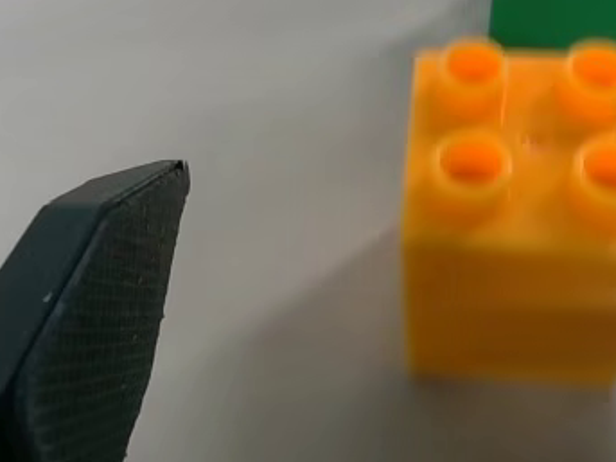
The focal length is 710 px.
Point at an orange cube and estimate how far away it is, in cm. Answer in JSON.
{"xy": [545, 229], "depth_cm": 7.8}
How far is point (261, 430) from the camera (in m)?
0.10
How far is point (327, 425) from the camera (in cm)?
9.9
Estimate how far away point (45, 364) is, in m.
0.06
